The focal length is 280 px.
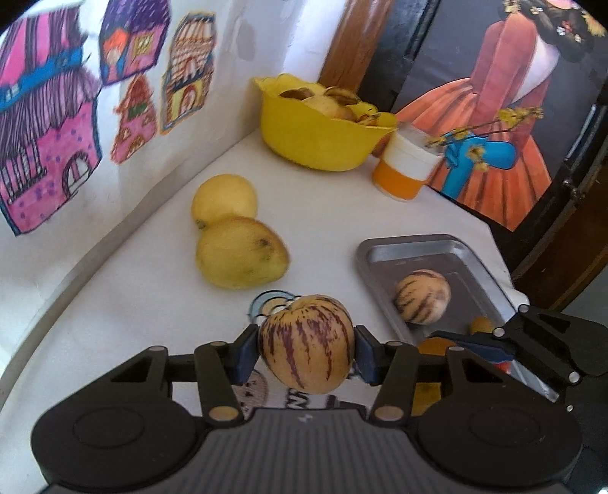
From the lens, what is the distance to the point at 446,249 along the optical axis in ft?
1.08

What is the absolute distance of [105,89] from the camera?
0.10m

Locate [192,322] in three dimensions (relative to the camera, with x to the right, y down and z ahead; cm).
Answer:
(-7.5, 3.8, 17.3)

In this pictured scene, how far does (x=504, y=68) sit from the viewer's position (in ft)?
1.45

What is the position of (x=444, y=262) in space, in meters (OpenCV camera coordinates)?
(0.169, -0.002, 0.315)

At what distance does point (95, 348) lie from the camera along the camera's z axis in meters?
0.13

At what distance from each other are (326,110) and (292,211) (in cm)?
12.5

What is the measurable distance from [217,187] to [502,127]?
0.76m

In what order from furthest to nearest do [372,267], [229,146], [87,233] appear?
[229,146], [372,267], [87,233]

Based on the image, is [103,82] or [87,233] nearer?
[103,82]

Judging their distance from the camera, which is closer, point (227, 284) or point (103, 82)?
point (103, 82)

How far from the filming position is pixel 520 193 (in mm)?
671

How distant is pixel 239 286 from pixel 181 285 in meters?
0.04

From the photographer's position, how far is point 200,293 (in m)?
0.19

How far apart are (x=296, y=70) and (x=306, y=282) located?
395 millimetres

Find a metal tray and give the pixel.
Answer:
(441, 247)

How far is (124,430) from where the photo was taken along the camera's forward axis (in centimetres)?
4.6

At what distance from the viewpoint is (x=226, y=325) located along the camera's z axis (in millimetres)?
181
